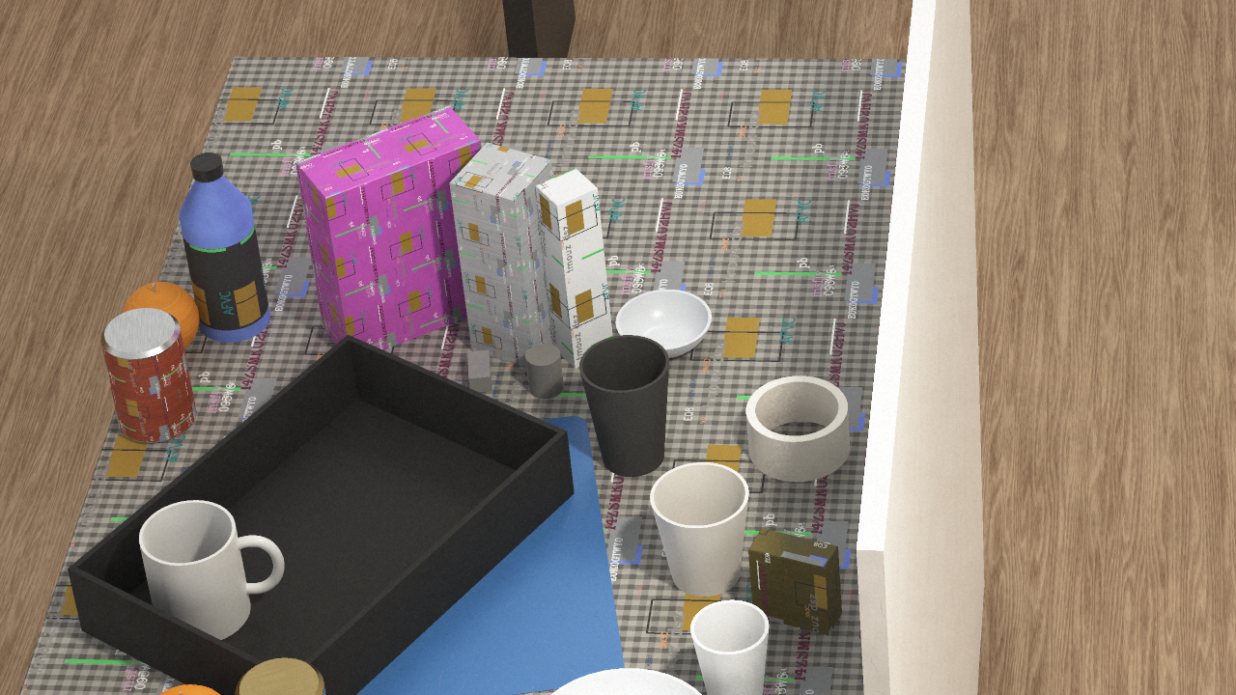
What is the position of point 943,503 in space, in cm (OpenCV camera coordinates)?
(30.5, 14.6, 358.6)

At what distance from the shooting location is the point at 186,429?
359.1 cm

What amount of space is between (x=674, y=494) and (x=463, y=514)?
21.6cm

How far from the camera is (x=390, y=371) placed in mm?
3548

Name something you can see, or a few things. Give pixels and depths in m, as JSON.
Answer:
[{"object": "can", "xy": [149, 375], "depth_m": 3.530}, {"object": "block", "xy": [480, 371], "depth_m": 3.604}]

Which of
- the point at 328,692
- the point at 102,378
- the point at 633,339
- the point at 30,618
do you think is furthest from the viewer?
the point at 102,378

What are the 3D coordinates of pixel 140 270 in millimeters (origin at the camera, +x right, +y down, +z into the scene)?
(-629, -101, 5040)

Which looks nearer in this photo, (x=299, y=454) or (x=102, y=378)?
(x=299, y=454)

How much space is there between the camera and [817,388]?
3506 mm

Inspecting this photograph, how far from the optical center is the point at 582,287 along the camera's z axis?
357.1 cm

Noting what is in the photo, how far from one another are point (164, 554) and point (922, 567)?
671mm

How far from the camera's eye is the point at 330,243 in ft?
11.710

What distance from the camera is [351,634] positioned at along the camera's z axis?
3.265 metres

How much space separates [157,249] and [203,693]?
192.4 centimetres

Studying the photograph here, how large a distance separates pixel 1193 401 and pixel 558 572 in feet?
4.862

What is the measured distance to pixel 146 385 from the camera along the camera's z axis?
3537 millimetres

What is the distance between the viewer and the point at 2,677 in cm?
445.9

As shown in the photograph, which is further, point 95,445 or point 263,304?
point 95,445
